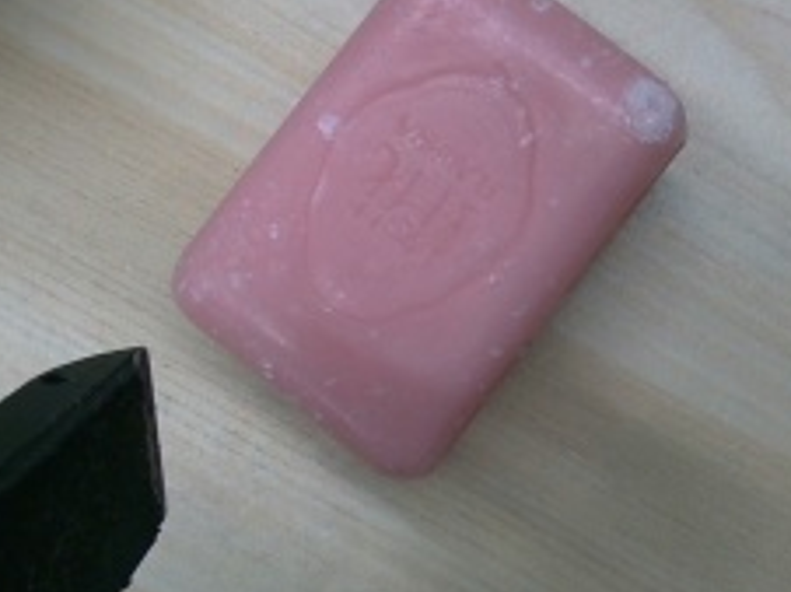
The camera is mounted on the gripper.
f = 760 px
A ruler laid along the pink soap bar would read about 0.073 m.
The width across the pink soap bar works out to 0.051 m.
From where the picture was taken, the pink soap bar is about 0.116 m away.
